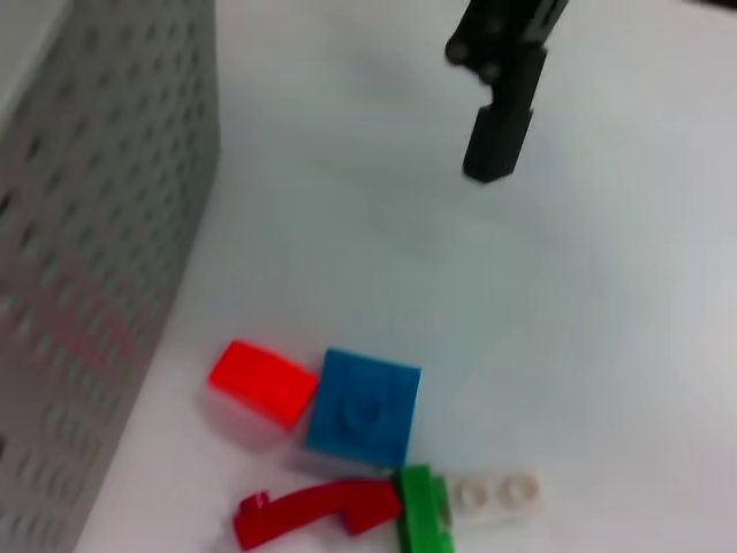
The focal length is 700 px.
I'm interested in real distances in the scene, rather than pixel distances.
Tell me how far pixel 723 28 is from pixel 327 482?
0.864 feet

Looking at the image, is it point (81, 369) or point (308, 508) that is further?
point (308, 508)

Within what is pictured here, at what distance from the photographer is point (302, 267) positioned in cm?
24.8

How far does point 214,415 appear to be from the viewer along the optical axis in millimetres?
226

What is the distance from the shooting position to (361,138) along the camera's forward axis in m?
0.270

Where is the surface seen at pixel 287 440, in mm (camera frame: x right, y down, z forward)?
(-24, 51, 226)

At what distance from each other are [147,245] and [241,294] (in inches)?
2.52

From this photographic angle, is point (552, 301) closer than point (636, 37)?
Yes

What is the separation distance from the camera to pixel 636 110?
0.291m

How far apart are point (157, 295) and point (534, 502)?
0.446 feet

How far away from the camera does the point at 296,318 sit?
9.47 inches

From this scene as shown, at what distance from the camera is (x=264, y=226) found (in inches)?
9.90

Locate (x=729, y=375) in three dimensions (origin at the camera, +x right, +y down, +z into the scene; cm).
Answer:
(13.2, 3.4, 25.3)

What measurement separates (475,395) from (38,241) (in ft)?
0.523

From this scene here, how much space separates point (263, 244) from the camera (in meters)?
0.249

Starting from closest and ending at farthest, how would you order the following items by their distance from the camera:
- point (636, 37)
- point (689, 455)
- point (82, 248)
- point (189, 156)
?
point (82, 248)
point (189, 156)
point (689, 455)
point (636, 37)

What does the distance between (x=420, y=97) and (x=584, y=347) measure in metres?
0.116

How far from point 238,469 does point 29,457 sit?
0.291 ft

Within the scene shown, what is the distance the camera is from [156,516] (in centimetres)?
21.3

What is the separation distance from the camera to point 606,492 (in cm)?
23.2

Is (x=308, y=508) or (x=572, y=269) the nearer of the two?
(x=308, y=508)

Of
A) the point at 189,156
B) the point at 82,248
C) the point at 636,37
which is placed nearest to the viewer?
the point at 82,248

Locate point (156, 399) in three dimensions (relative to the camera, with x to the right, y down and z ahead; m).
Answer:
(-0.065, 0.038, 0.225)
